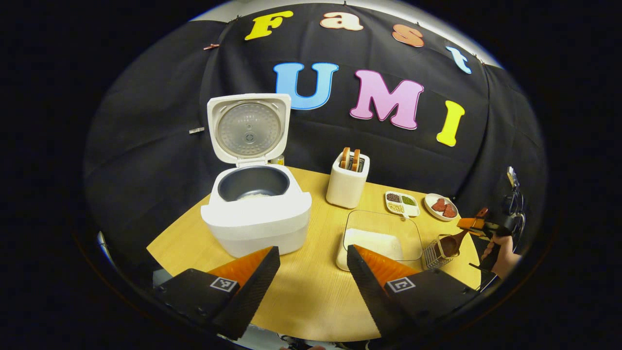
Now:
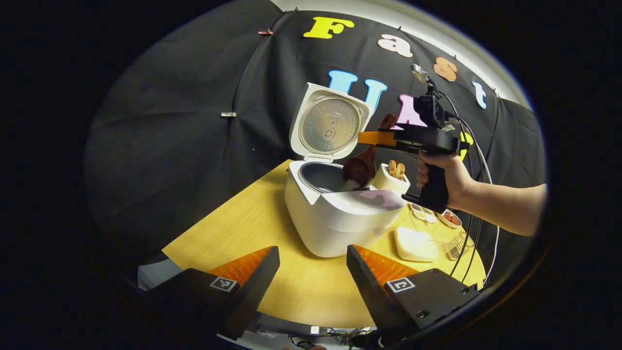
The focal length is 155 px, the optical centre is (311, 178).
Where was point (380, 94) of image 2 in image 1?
[332, 75]
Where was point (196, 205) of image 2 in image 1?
hidden
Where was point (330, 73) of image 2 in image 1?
[275, 68]
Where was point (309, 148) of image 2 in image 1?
[237, 155]
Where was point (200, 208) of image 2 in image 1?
hidden
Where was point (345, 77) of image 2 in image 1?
[290, 67]
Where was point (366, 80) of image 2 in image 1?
[313, 65]
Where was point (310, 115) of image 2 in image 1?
[223, 125]
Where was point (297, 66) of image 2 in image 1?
[245, 69]
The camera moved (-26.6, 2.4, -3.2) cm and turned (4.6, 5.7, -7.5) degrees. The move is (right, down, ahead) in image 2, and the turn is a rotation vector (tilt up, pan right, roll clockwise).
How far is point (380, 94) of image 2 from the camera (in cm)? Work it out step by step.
Match in image 1: (332, 75)
Lens distortion: too large to triangulate
Estimated depth ~ 66.2 cm
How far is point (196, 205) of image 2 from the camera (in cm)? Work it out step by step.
Match in image 1: hidden, so can't triangulate
Estimated depth ~ 69.9 cm
